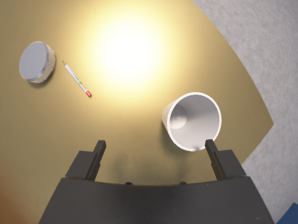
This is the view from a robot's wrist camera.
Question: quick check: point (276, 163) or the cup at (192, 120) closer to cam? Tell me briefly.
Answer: The cup at (192, 120), I think.

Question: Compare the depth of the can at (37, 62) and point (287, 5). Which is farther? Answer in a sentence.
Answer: Point (287, 5), it's more distant.

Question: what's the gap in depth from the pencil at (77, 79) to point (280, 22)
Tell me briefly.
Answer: About 76.4 cm.

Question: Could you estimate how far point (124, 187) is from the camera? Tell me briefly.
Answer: Somewhere near 8.0 cm.

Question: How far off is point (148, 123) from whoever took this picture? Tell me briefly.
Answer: 28.7 cm.

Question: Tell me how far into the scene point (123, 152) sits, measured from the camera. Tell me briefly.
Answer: Roughly 28.5 cm from the viewpoint.

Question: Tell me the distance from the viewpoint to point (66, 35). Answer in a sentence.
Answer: The depth is 26.3 cm.

